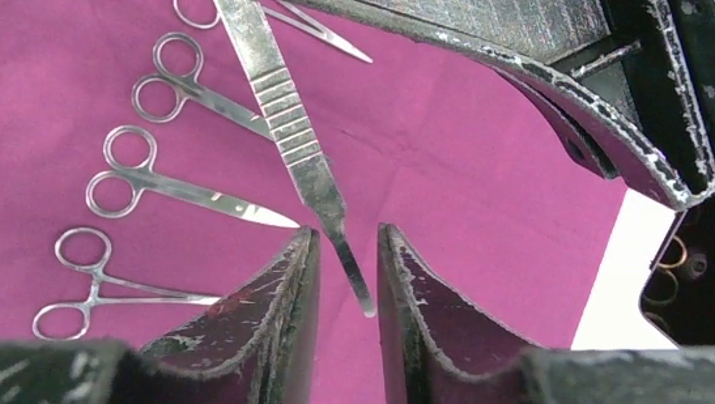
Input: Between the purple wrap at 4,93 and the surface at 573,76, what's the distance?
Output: The vector from the purple wrap at 4,93 to the surface at 573,76 has a length of 27.3 centimeters.
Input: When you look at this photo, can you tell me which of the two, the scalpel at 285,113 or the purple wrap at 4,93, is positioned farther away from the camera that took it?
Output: Comparing the purple wrap at 4,93 and the scalpel at 285,113, the more distant object is the purple wrap.
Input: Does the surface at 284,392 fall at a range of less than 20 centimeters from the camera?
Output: Yep
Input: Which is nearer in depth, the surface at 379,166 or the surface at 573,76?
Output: Measured from the camera, the closer of the surface at 379,166 and the surface at 573,76 is the surface at 573,76.
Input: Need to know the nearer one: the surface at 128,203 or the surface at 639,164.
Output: Of the surface at 128,203 and the surface at 639,164, the lower depth value goes to the surface at 639,164.
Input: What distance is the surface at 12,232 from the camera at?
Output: In camera coordinates, the surface at 12,232 has a depth of 29.1 centimeters.
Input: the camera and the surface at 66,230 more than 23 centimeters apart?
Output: Yep
